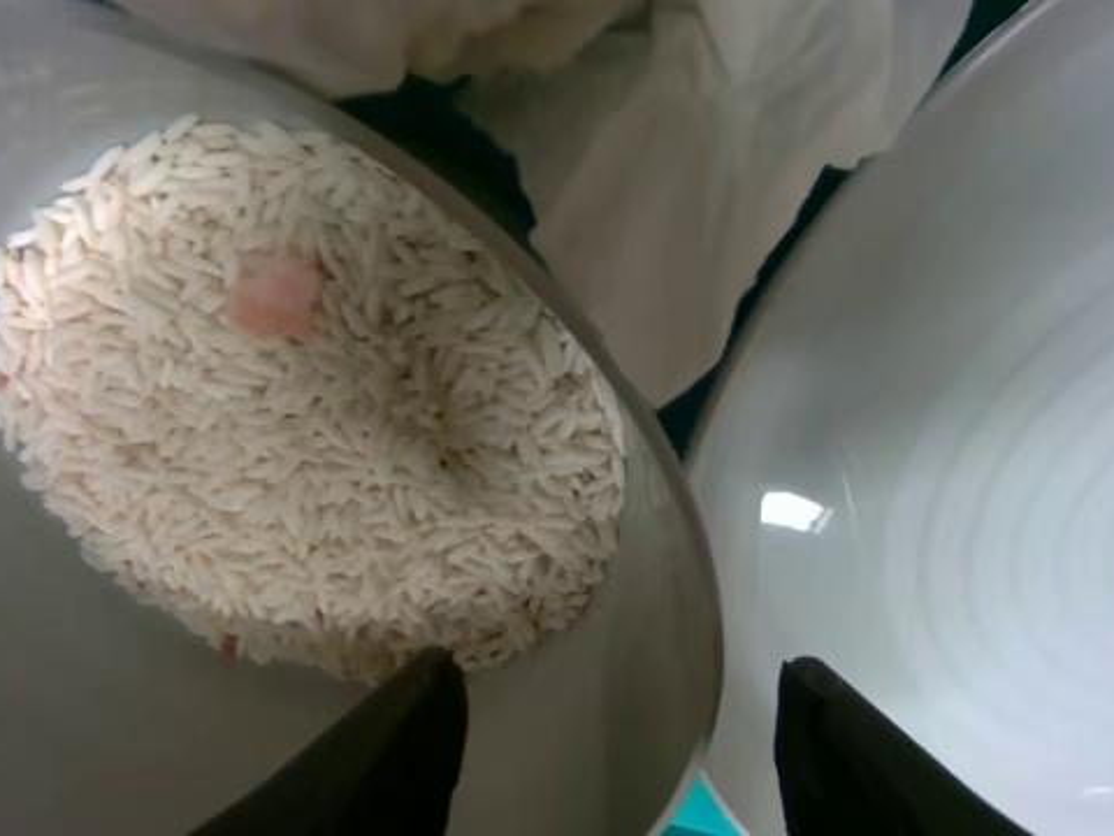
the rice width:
91 mm.
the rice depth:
111 mm.
